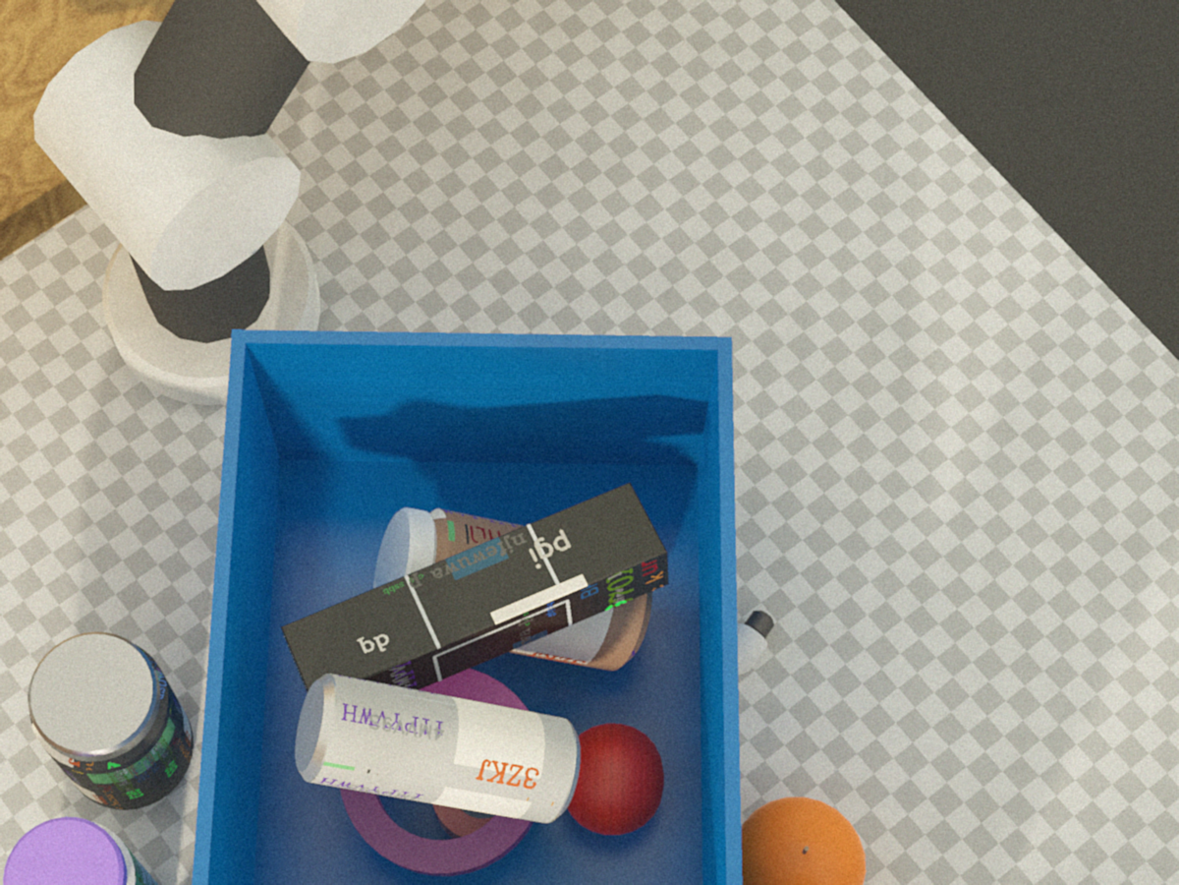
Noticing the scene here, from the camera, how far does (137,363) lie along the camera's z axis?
131.0 centimetres

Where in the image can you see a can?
(436,748)

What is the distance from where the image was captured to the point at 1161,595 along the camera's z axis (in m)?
1.303

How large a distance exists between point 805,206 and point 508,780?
18.09 inches

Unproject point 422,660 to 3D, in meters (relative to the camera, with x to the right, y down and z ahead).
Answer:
(-0.084, 0.110, 1.134)

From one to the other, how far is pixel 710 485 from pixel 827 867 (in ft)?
0.690

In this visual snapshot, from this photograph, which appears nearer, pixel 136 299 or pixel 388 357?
pixel 388 357

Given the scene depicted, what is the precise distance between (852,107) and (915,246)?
4.06 inches

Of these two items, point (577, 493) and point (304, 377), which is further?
point (577, 493)

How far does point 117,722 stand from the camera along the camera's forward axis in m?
1.141

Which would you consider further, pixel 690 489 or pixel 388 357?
pixel 690 489

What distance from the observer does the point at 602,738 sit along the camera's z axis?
1.206m

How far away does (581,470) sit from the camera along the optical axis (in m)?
1.321

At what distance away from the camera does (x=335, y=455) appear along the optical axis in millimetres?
1313

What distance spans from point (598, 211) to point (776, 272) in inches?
4.57

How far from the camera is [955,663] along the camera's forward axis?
128.5cm

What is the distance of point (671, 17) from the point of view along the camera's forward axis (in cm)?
144.1

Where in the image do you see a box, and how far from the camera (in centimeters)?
(487, 598), 114.4 centimeters

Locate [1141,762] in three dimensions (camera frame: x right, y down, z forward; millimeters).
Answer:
(311, 180, 1266)
